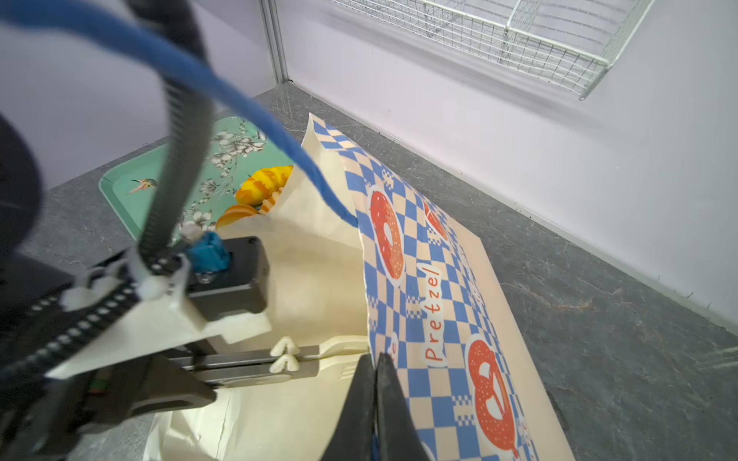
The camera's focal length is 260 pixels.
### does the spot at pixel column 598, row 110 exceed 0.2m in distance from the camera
Yep

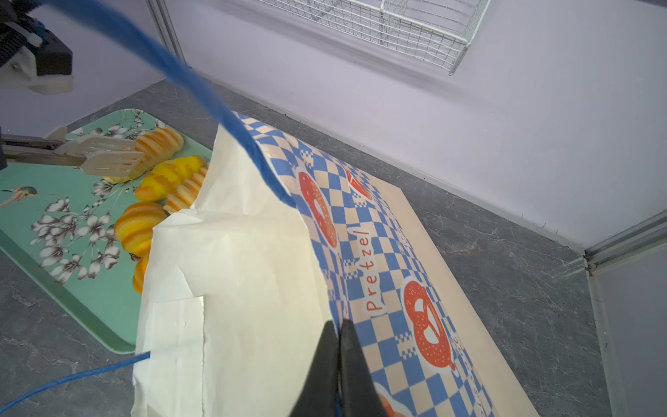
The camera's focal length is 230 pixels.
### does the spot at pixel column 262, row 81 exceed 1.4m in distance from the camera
Nope

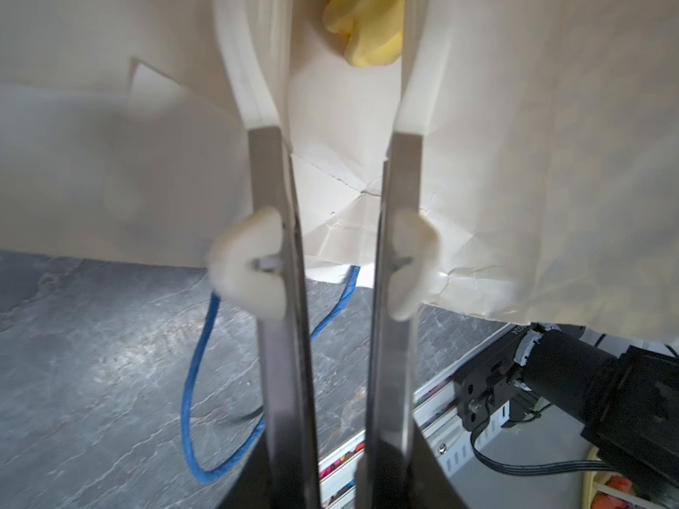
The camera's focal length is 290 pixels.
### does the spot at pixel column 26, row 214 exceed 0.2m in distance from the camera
Nope

